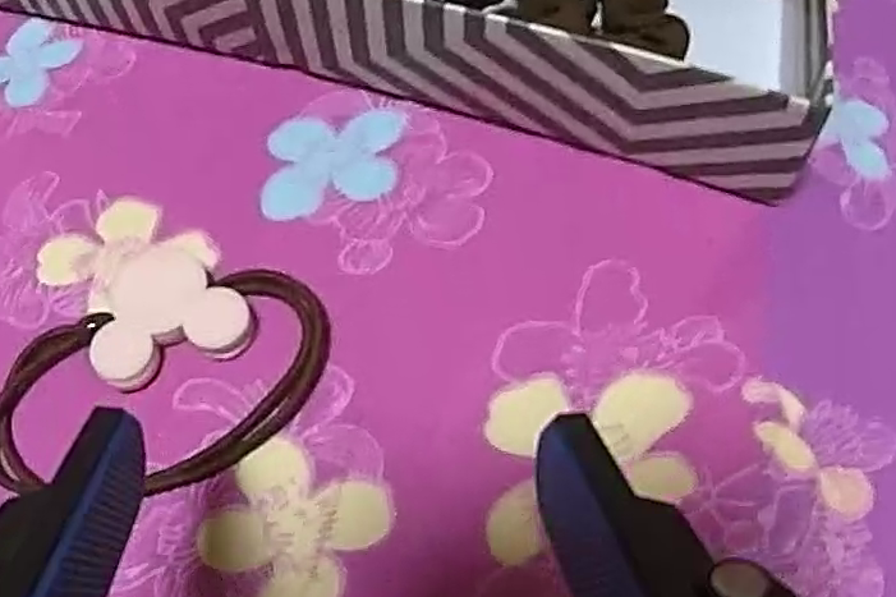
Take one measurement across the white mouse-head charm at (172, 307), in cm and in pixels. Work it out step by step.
Real span ≈ 3.3 cm
Edges: (93, 336), (228, 287)
Apparent span = √((228 − 93)² + (336 − 287)²) = 144 px
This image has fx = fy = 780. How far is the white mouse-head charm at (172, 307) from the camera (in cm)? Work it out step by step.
Depth = focal length × real span / apparent span = 780 × 3.3 / 144 = 17.9 cm
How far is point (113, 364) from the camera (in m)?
0.16
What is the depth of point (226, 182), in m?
0.20
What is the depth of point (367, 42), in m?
0.19
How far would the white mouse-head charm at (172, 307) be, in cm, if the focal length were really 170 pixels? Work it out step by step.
Depth = focal length × real span / apparent span = 170 × 3.3 / 144 = 3.9 cm
